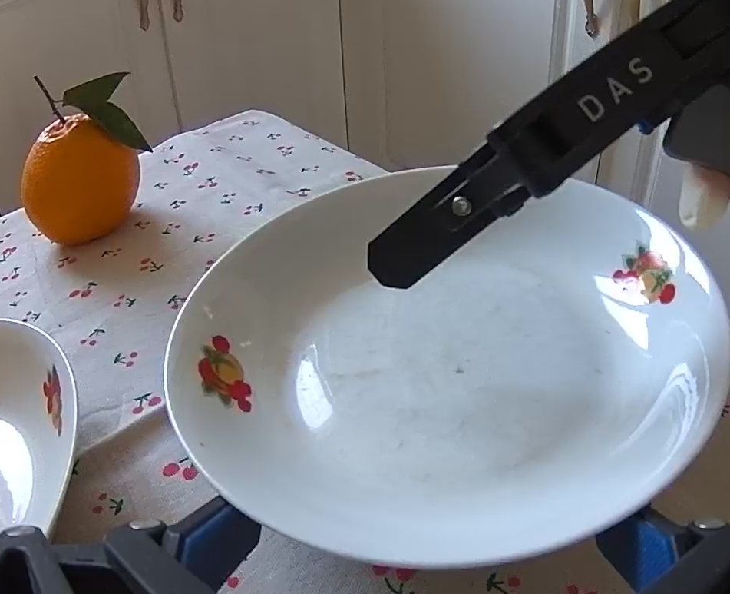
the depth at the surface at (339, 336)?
About 199 mm
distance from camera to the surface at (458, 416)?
About 170 mm
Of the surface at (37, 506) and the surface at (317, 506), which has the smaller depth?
The surface at (317, 506)
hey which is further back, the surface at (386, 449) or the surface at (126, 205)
The surface at (126, 205)
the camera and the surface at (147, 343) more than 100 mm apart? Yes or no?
Yes
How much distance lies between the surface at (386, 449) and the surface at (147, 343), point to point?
About 150 mm
